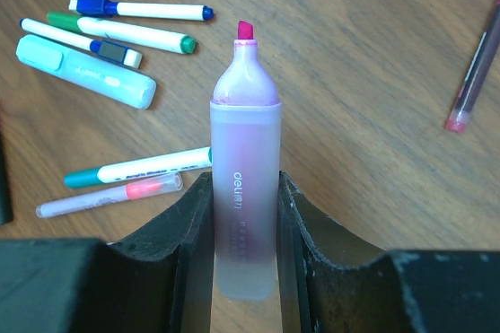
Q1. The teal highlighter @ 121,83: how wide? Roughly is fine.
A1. The span of the teal highlighter @ 121,83 from edge to edge is 2 cm.

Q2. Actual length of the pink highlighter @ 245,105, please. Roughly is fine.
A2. The span of the pink highlighter @ 245,105 along its longest direction is 10 cm.

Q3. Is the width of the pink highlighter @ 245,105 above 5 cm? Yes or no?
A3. No

